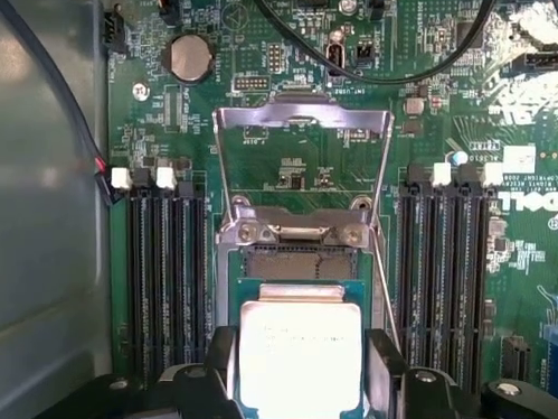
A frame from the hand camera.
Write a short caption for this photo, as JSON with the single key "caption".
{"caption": "A black gripper holds a processor near an open socket on a green circuit board, with memory slots on both sides."}

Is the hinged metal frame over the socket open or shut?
Open

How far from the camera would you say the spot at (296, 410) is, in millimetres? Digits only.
140

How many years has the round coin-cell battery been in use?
Can't tell from the photo

